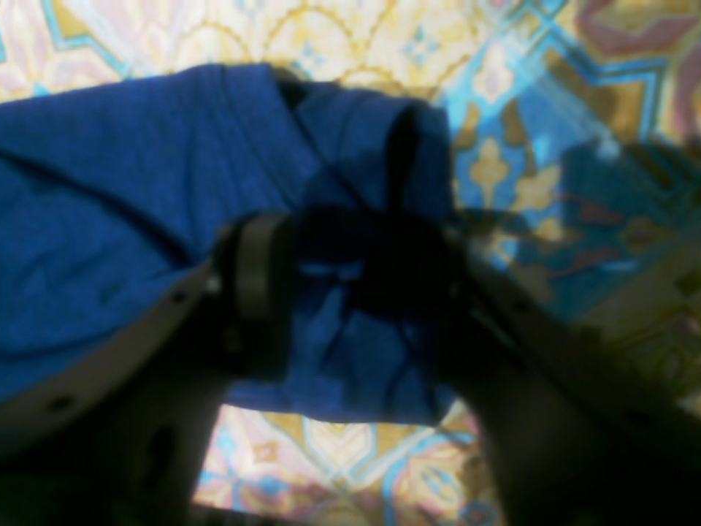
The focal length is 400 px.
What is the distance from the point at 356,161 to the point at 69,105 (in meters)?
0.131

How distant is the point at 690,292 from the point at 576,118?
0.234 ft

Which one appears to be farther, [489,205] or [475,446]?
[475,446]

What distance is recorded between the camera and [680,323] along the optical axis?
0.140 meters

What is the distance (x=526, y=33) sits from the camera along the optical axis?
12.5 centimetres

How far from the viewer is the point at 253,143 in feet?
0.420

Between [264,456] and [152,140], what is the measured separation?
162 millimetres

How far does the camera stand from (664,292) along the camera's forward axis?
139mm

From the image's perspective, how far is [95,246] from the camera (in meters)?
0.159

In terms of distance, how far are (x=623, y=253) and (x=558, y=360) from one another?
9.6 cm

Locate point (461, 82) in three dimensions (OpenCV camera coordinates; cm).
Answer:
(3.7, -6.0, 13.3)

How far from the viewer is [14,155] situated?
0.170 m

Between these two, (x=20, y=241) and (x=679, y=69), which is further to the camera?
(x=20, y=241)

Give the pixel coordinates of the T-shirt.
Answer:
(98, 219)

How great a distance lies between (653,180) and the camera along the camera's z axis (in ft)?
0.426

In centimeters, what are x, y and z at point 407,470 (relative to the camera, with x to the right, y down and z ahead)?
(2.6, 9.7, 18.7)

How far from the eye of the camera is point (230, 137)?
0.131 meters
